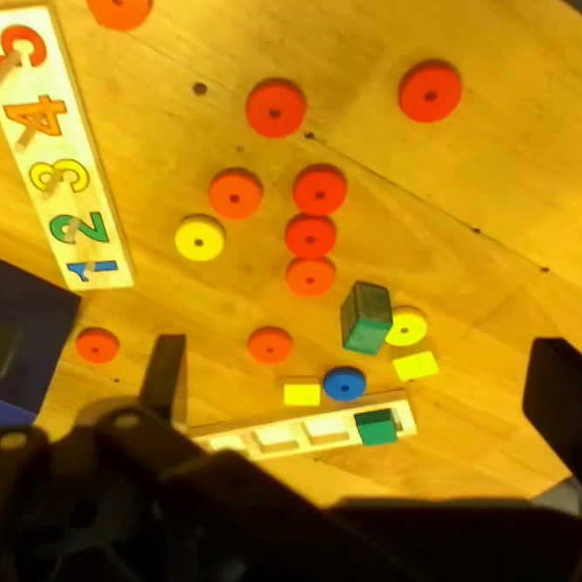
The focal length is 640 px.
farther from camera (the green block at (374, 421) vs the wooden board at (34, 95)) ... The green block.
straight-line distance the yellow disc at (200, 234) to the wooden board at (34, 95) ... 14.6 centimeters.
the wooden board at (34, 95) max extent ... 21.3 centimeters.
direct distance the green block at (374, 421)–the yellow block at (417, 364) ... 7.4 centimeters.
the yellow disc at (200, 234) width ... 3.7 centimeters.
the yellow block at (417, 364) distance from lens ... 53.3 centimeters.
